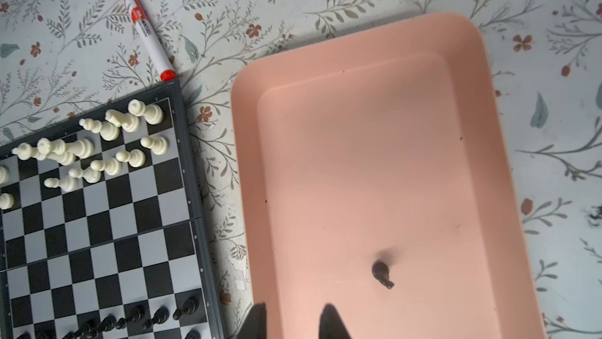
Starting from the centre of the picture, which direction leads toward the board located at [101, 249], right or left?
Answer: Left
Suppose the gripper picks items starting from the bottom of the frame and working up. Which of the black chessman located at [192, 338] or the cream-white pawn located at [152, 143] does it pick first?
Answer: The black chessman
Going from the top of the image toward the bottom, which do you get to later: the cream-white pawn or the black chessman?
Answer: The black chessman
